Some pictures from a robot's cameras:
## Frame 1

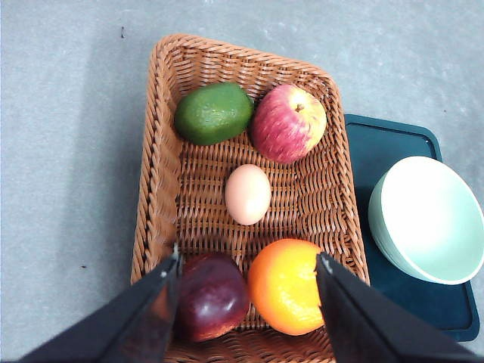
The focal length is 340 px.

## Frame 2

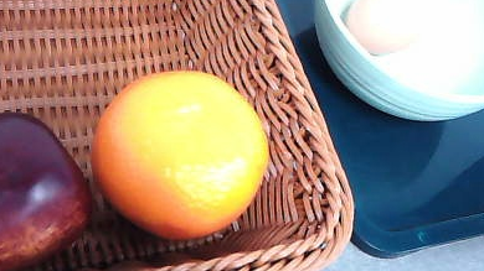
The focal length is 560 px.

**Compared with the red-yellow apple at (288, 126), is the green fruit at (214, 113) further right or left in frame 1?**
left

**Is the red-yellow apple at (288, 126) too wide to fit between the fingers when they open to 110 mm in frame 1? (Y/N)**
N

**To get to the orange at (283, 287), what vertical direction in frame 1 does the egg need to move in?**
down

